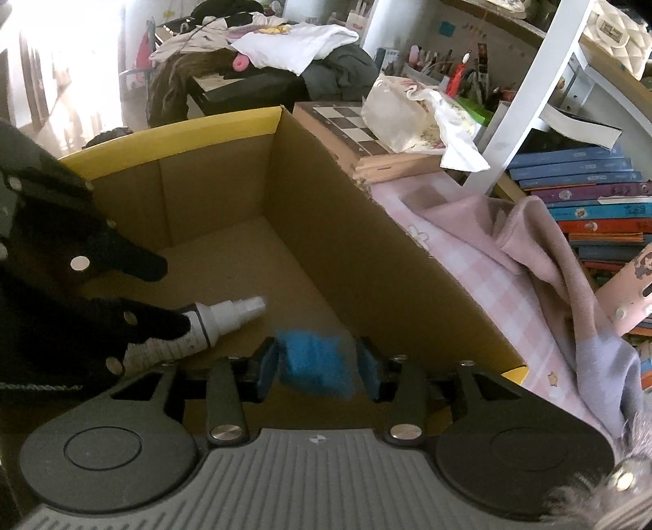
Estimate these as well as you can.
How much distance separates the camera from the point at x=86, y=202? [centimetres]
11.1
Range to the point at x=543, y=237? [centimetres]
29.7
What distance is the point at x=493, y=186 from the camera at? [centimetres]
39.5
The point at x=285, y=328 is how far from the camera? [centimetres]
22.9
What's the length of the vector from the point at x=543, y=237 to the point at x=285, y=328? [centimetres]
32.4
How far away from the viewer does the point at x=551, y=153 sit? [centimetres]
34.7
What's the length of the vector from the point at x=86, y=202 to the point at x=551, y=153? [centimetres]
55.8
